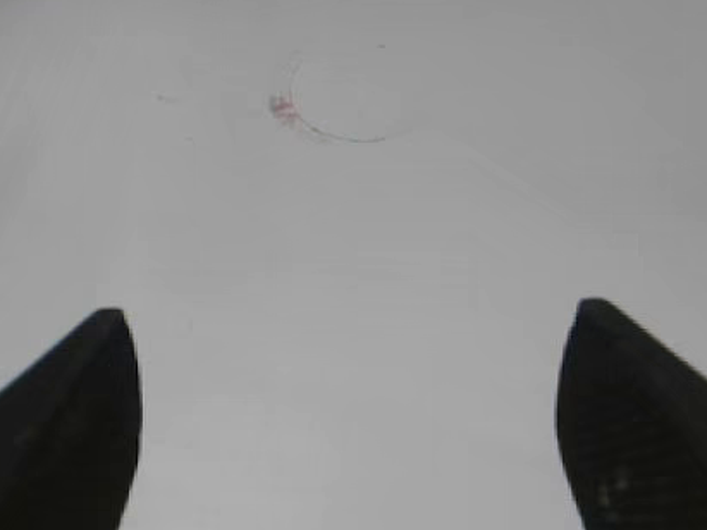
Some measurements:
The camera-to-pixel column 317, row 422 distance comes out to 0.35 metres.
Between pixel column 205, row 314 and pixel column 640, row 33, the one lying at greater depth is pixel column 640, row 33.
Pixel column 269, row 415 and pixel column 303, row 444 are 0.02 metres apart.
